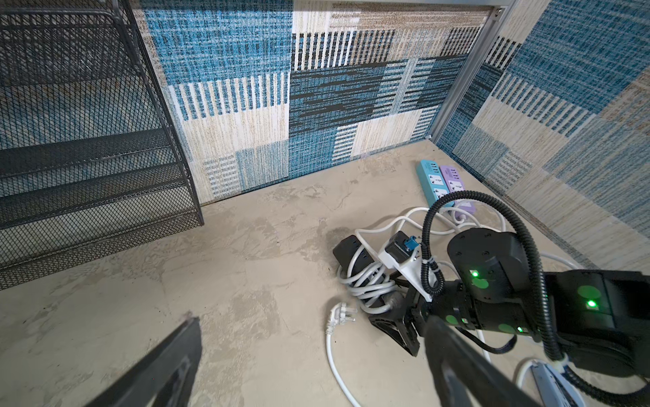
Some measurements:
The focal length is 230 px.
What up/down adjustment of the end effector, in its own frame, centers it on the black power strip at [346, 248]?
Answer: Move 17.9 cm down.
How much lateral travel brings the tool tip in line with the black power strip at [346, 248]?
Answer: Roughly 5.9 cm right.
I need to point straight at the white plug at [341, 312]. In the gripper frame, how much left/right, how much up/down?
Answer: It's 4.7 cm right and 25.7 cm down.
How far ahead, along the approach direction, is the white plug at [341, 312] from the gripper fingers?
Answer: Roughly 20.7 cm.
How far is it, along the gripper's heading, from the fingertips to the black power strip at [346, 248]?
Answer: 27.1 cm.
